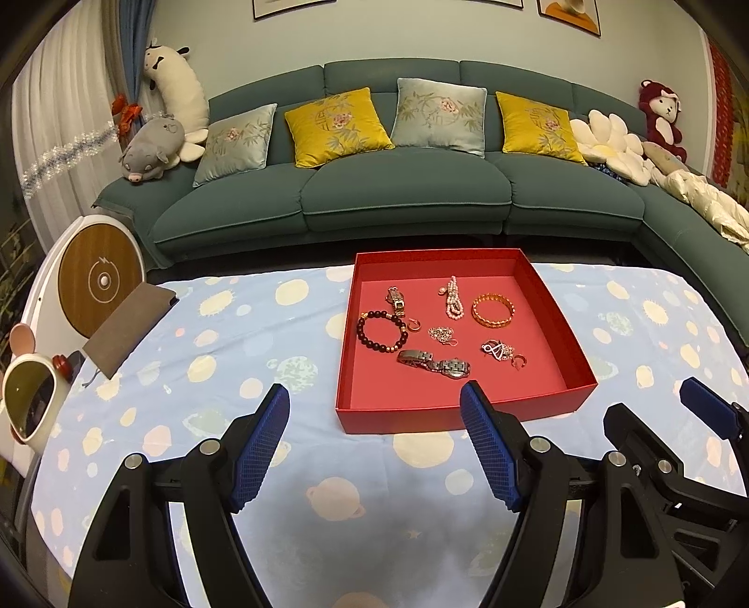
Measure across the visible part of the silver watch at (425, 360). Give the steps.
True size ≈ 7.7 cm
Edges: (399, 352), (469, 373)
Size in the image = √((469 - 399)² + (373 - 352)²) = 73 px
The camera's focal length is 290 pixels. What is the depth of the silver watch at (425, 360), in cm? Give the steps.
Depth = focal length × true size / size in the image = 290 × 7.7 / 73 = 30.6 cm
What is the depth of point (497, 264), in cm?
39.6
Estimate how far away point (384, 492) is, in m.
0.210
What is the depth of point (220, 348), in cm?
34.8
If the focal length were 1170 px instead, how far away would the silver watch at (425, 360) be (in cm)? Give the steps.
Depth = focal length × true size / size in the image = 1170 × 7.7 / 73 = 123.4 cm
